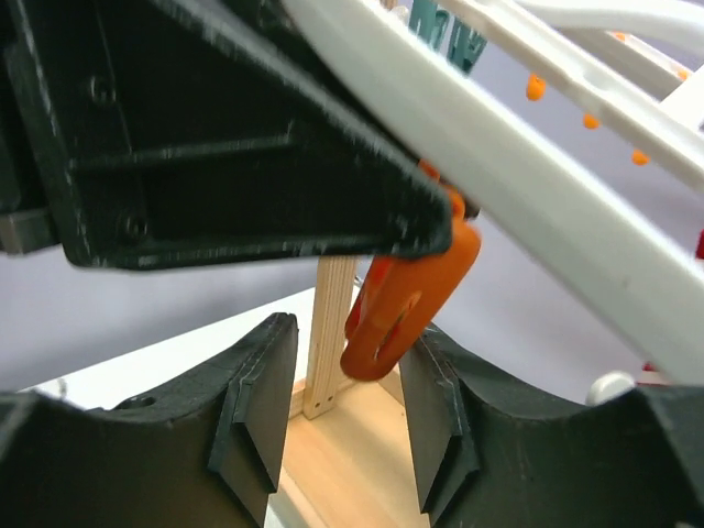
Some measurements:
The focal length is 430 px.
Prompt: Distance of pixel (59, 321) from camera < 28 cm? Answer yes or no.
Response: No.

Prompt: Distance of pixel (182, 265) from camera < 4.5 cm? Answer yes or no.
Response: No.

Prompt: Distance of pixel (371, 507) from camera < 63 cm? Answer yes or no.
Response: Yes.

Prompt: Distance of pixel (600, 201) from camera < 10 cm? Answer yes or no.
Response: Yes.

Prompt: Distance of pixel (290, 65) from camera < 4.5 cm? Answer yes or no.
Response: No.

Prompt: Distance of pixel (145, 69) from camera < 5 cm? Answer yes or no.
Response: No.

